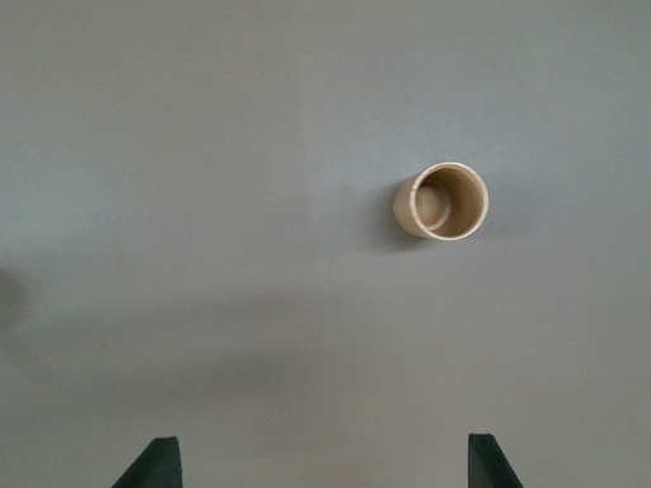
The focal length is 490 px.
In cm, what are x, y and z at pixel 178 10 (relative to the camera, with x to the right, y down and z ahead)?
(-17.7, -28.3, 61.4)

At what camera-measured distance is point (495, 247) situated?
62.4cm

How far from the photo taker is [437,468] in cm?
64.2

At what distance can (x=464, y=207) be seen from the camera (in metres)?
0.575

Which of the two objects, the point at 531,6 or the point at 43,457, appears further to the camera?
the point at 43,457

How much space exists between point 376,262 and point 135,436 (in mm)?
391

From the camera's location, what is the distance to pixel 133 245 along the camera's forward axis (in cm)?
63.1

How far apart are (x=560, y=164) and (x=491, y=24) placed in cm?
19.7

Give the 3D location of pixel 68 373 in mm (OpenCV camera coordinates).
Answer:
(-331, 168, 642)

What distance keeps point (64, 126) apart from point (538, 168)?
1.953 ft

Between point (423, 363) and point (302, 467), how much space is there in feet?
0.703

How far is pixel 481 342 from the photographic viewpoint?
631 millimetres

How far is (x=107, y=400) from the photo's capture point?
0.643 meters

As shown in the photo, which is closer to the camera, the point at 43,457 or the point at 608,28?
the point at 608,28

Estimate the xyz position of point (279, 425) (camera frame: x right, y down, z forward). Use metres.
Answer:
(-0.061, 0.241, 0.642)

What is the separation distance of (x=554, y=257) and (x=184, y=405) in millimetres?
523

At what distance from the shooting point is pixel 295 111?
0.618m

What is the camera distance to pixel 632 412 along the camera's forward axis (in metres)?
0.632

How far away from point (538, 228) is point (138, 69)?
541 mm

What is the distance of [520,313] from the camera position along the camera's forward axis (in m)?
0.628
